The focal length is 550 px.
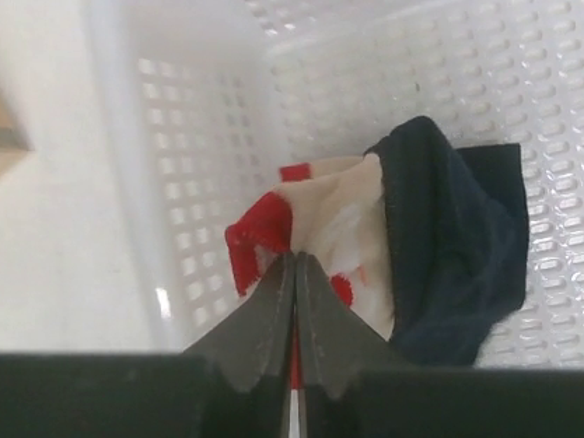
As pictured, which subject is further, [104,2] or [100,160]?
[100,160]

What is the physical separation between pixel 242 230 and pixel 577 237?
0.20 m

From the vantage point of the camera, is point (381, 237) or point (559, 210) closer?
point (381, 237)

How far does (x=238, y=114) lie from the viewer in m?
0.28

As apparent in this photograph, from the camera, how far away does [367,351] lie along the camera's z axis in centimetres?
8.2

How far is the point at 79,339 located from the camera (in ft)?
1.15

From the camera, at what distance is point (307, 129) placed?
0.967ft

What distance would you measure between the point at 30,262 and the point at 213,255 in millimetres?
181

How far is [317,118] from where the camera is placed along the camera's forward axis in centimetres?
29.3

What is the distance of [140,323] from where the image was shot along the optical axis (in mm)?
341

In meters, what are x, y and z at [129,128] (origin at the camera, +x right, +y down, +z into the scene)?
(-0.063, -0.035, 0.212)

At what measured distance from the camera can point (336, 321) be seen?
0.312ft

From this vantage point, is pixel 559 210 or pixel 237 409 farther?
pixel 559 210

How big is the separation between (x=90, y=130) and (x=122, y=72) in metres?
0.14

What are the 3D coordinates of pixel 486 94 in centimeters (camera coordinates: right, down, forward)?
(9.9, -6.3, 27.3)

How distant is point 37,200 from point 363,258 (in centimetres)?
26.5

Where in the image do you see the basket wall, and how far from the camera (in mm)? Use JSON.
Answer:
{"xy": [163, 84], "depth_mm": 229}

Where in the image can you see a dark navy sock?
(457,231)

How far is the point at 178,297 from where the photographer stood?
21.8cm
